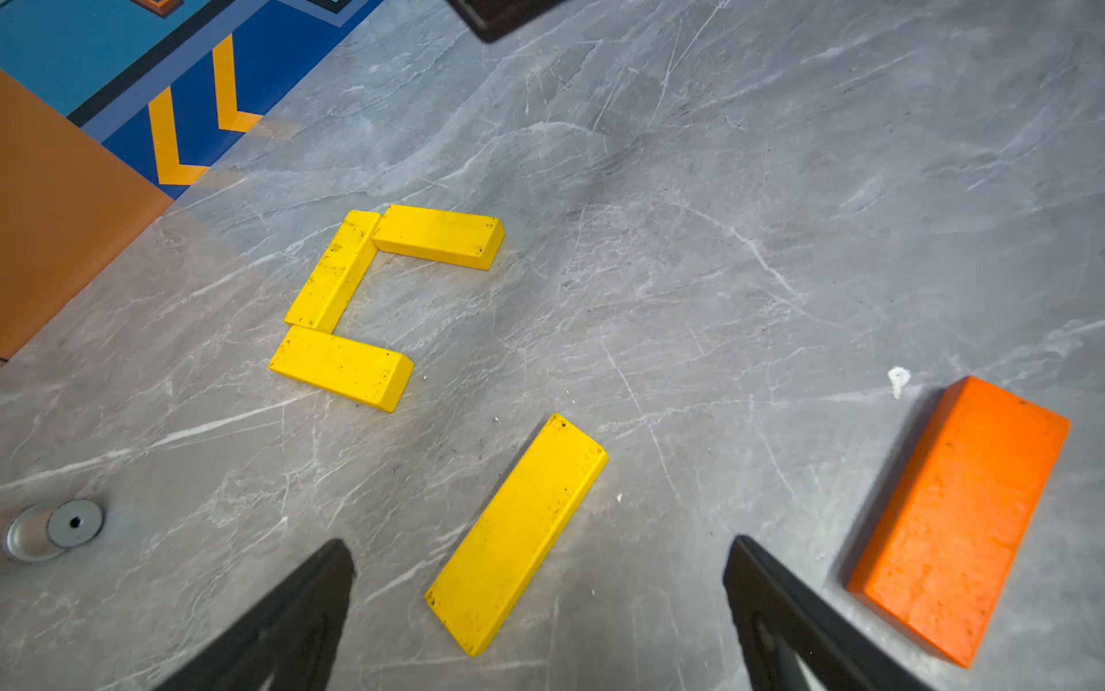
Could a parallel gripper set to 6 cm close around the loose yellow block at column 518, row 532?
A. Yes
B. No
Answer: A
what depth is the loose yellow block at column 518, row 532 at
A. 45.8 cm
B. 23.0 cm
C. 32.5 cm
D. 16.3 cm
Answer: D
